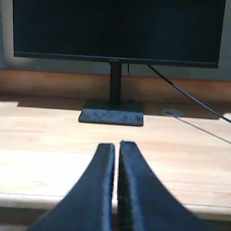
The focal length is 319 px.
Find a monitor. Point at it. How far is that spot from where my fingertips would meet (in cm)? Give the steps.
Where the fingertips would meet: at (119, 166), depth ≈ 12.0 cm
Monitor: at (120, 2), depth ≈ 82.9 cm
Ahead = object depth − fingertip depth = 82.9 − 12.0 = 70.9 cm
Right of the fingertips ≈ 0.3 cm
Down from the fingertips ≈ -24.7 cm
Straight-line distance = √(ahead² + right² + down²) = √(70.9² + 0.3² + (-24.7)²) = 75.1 cm
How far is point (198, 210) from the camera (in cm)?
53.1
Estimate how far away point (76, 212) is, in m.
0.073
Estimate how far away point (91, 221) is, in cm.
6.9
